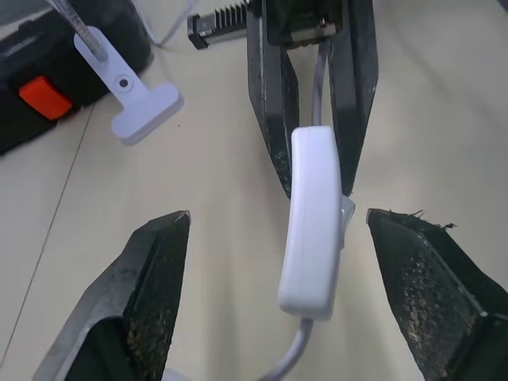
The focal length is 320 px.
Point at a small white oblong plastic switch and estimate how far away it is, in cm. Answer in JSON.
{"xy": [314, 244], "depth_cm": 8.2}
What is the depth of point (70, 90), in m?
0.379
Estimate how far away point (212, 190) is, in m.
0.254
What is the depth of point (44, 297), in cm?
26.3
